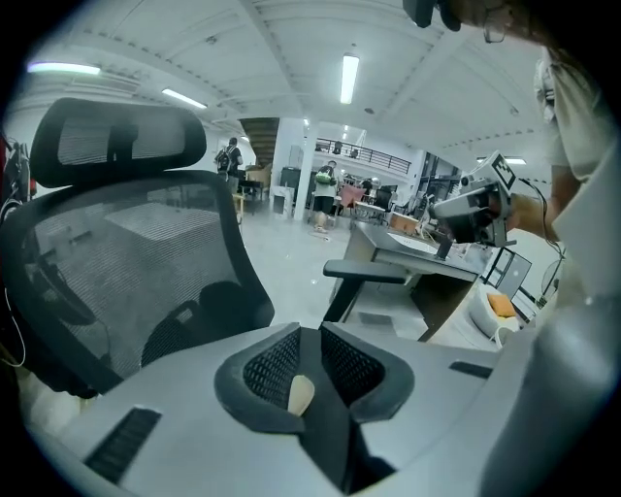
quick check: the surface at (289,201) or the surface at (186,252) closer to cam? Reply in plain English.
=> the surface at (186,252)
Would you say the surface at (277,143) sits under 2 m away from the camera? True or false?
=> False
If you measured from the camera, would the surface at (276,227) or the surface at (281,166) be closer? Reply in plain English.
=> I'd say the surface at (276,227).
Which is further into the scene, the surface at (293,199) or the surface at (245,222)? Reply in plain English.
=> Probably the surface at (293,199).
